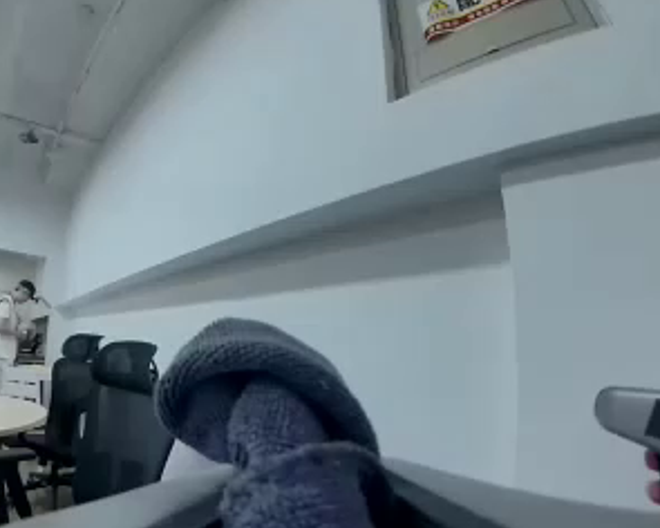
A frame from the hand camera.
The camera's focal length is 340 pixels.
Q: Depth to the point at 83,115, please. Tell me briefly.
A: The camera is 259 centimeters from the point at 83,115.
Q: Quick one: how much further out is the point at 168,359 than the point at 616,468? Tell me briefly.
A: It's 114 centimeters farther away.
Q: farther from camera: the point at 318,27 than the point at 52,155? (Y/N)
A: N.
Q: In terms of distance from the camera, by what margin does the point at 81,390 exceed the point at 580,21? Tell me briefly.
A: The gap is 117 centimeters.
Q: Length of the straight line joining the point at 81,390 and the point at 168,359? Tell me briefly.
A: Roughly 80 centimeters in a straight line.
